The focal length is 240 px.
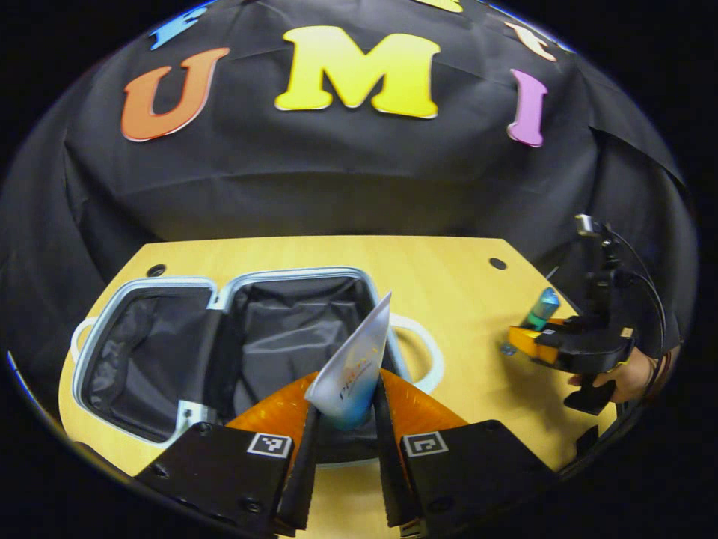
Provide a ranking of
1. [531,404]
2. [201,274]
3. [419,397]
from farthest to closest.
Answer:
[201,274], [531,404], [419,397]

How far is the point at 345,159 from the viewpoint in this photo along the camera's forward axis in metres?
0.463

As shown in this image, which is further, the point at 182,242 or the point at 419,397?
the point at 182,242

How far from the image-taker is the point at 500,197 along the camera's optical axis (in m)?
0.576

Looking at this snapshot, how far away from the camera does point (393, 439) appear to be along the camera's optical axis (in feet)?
0.216

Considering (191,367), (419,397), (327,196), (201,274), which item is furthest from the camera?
(327,196)

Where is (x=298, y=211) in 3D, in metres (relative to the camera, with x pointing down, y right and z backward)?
(-0.152, -0.139, -0.523)

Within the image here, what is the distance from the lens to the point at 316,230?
565 mm

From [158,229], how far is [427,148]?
715 mm

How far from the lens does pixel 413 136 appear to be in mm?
445

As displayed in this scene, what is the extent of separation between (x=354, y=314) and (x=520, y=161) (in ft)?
2.133

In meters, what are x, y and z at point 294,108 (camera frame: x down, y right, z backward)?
(-0.373, -0.128, -0.372)

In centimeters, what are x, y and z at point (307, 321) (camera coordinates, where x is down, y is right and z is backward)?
(9.1, -8.0, -35.3)

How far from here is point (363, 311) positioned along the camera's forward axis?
36.4 centimetres

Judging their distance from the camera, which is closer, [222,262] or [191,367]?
[191,367]

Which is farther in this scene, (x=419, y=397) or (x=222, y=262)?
(x=222, y=262)

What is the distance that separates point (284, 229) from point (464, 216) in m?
0.478

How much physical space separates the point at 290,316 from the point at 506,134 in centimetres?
70.5

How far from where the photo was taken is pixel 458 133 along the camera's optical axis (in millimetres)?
445

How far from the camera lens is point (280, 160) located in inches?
17.37

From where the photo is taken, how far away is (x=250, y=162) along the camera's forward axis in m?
0.429

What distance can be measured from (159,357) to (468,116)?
2.570 feet

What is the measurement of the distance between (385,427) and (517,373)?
14.63 inches
